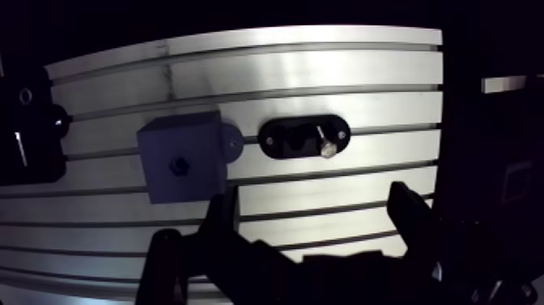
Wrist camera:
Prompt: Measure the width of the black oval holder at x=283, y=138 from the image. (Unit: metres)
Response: Best guess: 0.046 m.

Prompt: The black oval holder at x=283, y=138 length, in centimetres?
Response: Around 10.4 cm long.

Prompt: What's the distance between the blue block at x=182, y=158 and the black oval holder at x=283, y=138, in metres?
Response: Roughly 0.113 m in a straight line.

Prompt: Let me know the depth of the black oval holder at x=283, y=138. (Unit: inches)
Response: About 13.4 in from the camera.

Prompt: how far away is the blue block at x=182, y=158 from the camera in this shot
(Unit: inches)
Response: About 11.4 in.

